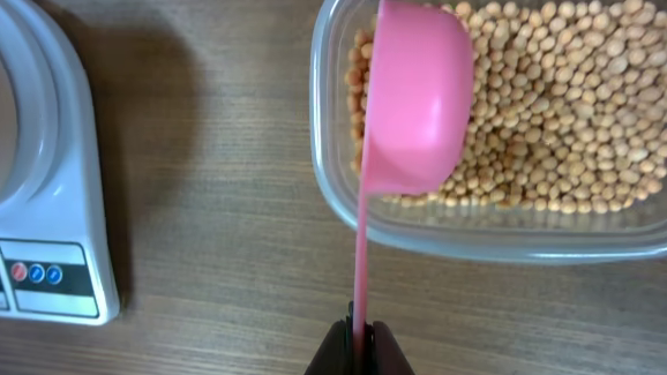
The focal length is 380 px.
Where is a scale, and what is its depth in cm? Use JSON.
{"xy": [55, 284], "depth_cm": 24.8}
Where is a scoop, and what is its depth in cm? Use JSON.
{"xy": [419, 98], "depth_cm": 11.6}
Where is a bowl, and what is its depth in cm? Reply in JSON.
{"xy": [481, 233], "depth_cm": 15.1}
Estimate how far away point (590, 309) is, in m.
0.211
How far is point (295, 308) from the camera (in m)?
0.241
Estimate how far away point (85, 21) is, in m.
0.235
